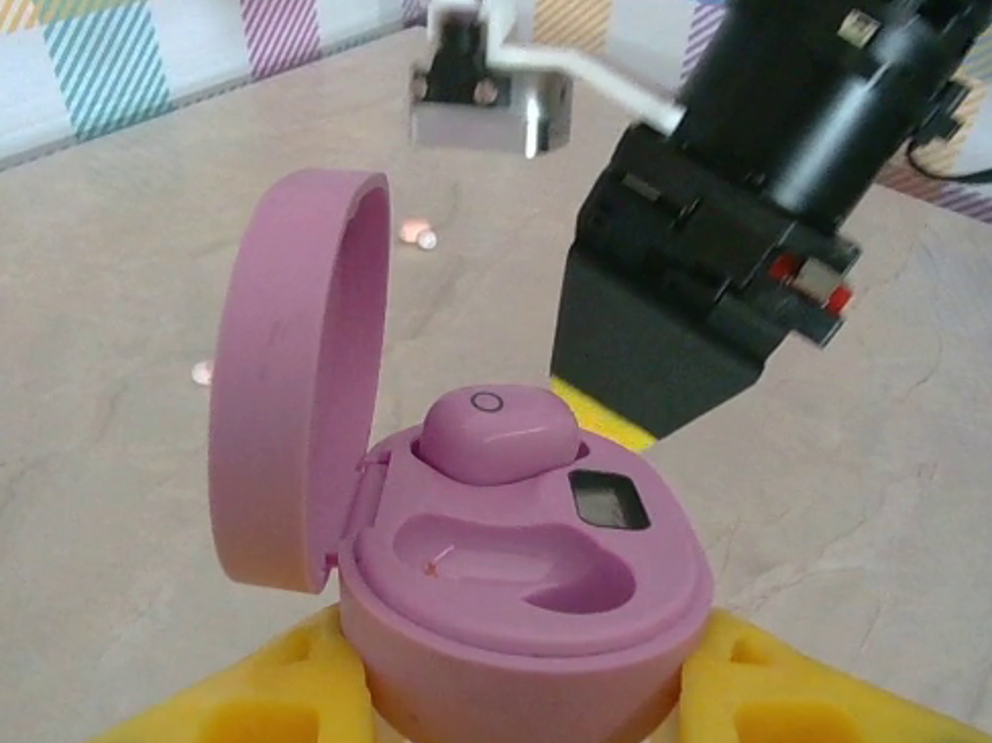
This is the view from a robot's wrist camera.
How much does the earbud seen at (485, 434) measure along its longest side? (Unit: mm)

roughly 20 millimeters

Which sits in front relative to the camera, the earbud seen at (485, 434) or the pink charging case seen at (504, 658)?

the pink charging case

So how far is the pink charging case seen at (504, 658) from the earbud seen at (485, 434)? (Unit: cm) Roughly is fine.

roughly 3 centimeters

